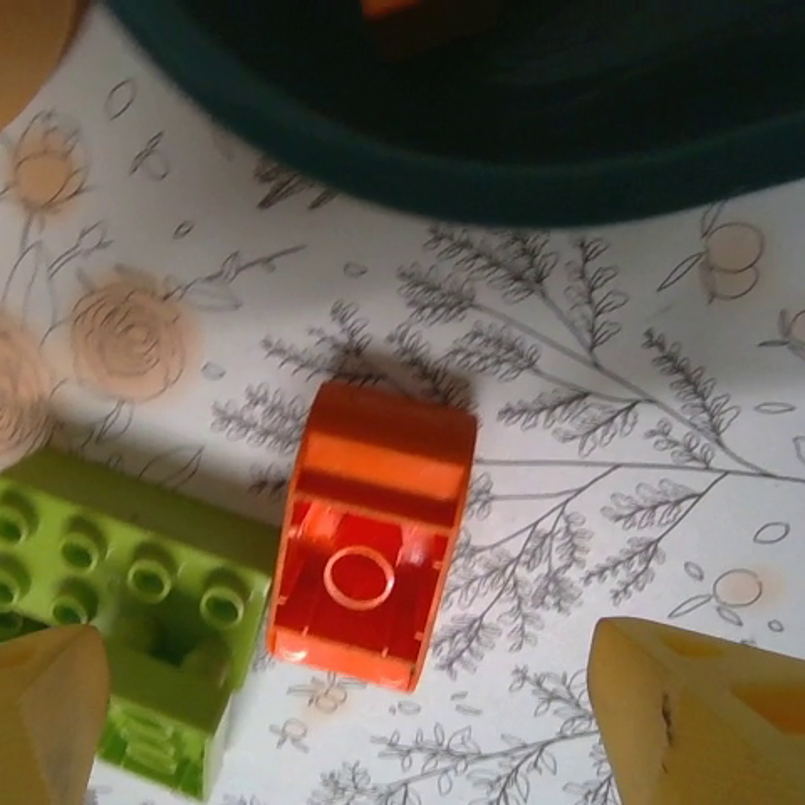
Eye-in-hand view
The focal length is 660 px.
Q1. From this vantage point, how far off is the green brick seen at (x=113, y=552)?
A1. About 5.3 in

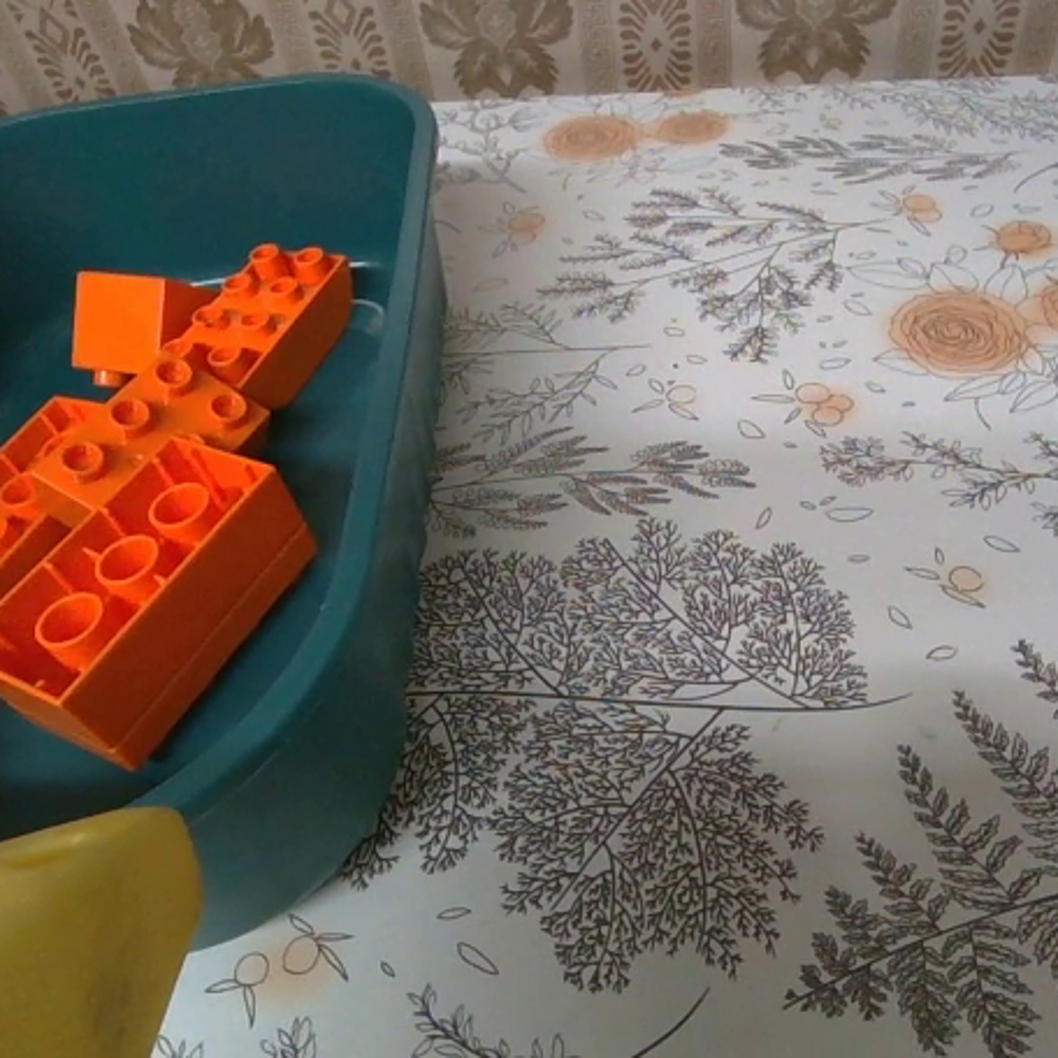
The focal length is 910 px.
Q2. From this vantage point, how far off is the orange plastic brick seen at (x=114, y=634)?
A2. About 7.1 in

